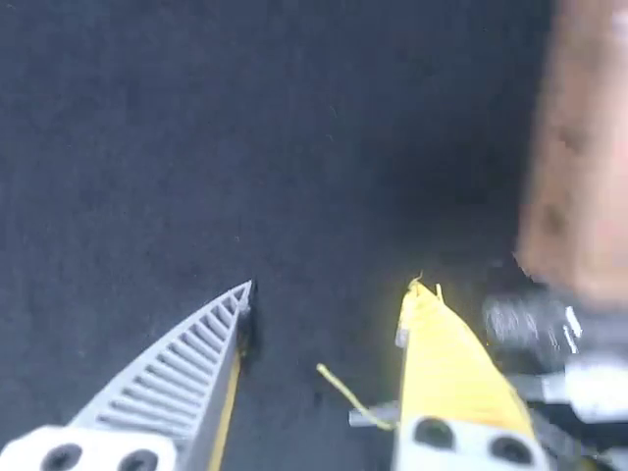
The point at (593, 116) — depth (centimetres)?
Roughly 14.5 cm from the viewpoint.

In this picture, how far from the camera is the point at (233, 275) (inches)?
The depth is 8.6 in.

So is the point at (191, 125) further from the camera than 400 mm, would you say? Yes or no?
no

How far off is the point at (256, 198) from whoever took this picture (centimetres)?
About 21.2 cm from the camera.

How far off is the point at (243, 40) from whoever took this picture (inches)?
Approximately 8.0 in.

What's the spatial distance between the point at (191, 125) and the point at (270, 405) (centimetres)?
I get 14.3 cm.

